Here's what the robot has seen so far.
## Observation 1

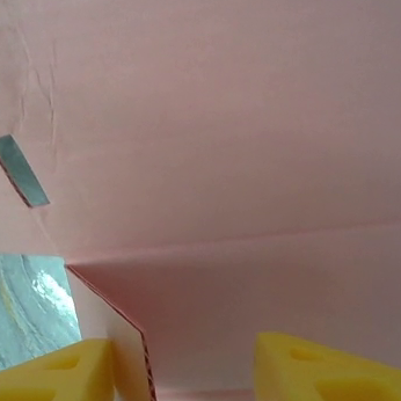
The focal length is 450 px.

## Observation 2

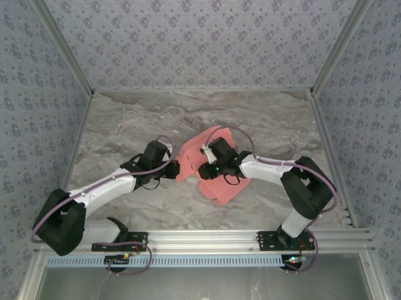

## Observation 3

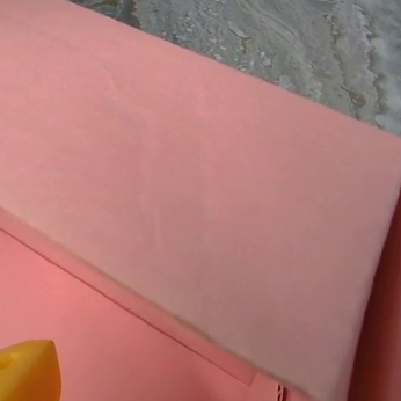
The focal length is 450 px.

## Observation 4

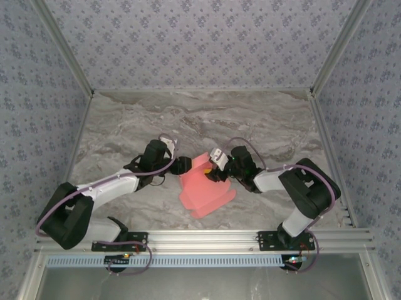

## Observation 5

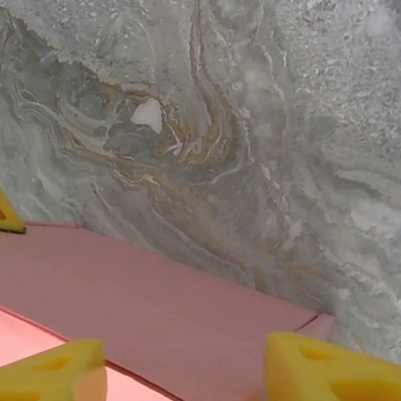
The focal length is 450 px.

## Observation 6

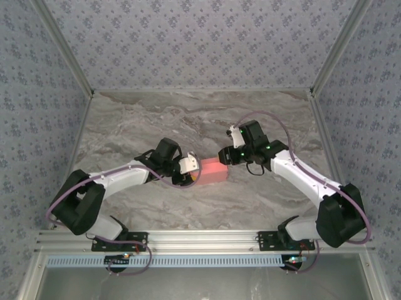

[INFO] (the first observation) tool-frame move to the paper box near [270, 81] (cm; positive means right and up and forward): (+1.6, +5.4, +1.4)
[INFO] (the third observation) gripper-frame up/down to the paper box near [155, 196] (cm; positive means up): +4.6
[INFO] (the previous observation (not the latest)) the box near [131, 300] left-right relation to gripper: left
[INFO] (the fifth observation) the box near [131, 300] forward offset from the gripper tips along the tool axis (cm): 5.0
